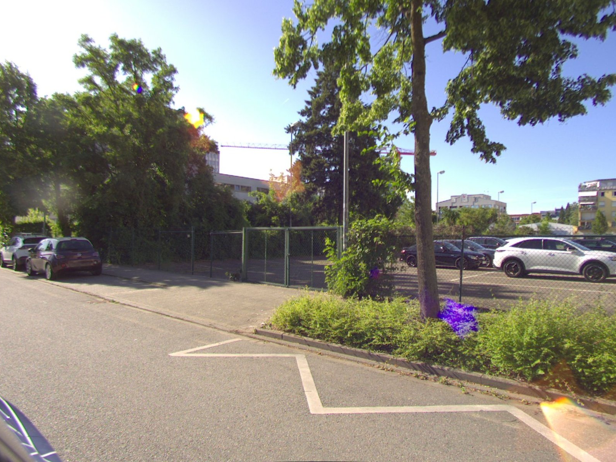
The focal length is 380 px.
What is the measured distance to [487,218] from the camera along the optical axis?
2796 inches

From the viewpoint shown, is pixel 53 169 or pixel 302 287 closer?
pixel 302 287

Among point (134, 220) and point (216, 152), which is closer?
point (134, 220)

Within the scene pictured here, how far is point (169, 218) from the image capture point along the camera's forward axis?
22822 millimetres

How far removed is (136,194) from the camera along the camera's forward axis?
68.8 feet

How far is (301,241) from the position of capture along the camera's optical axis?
3087 centimetres

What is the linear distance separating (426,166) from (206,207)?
21139 mm

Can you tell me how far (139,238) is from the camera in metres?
22.0

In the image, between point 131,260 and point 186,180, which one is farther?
point 186,180

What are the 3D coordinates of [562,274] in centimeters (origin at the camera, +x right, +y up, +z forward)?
(960, -159, 1415)

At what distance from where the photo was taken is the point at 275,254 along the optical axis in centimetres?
2835

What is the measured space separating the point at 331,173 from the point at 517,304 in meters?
28.6

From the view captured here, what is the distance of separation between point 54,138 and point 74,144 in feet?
4.92

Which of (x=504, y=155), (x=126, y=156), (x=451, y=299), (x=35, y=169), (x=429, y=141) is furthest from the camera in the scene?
(x=35, y=169)

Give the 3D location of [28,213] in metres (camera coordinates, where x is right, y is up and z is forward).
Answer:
(-14.47, 0.88, 20.45)

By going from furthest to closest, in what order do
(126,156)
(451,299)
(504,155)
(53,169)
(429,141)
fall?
(53,169) → (126,156) → (451,299) → (504,155) → (429,141)

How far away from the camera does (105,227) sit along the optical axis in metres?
21.1

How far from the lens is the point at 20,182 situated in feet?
68.6

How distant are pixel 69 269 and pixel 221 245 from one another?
1110 centimetres

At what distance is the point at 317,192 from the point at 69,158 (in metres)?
20.9

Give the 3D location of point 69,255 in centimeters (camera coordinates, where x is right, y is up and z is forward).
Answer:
(-859, -85, 1419)

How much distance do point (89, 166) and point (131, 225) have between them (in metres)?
5.46

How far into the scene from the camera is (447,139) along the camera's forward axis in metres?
5.76
